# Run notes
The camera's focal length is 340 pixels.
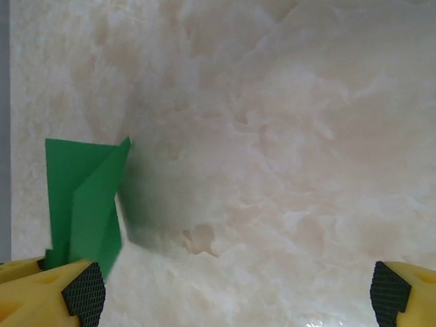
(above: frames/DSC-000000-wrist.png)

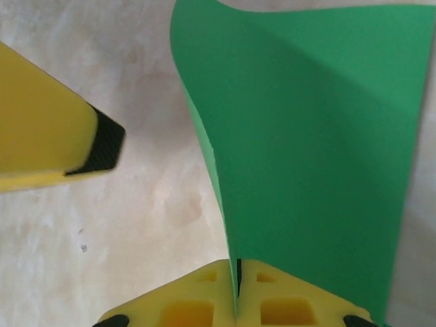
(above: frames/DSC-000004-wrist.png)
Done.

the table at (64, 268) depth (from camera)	7.3 inches
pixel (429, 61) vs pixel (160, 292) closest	pixel (160, 292)
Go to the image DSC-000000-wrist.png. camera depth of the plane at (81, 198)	10.5 inches
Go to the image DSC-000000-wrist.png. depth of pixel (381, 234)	7.4 inches
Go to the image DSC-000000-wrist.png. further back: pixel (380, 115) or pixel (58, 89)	pixel (58, 89)
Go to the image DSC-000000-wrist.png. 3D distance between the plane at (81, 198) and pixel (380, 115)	8.6 inches
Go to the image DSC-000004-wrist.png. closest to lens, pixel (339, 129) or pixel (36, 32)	pixel (339, 129)
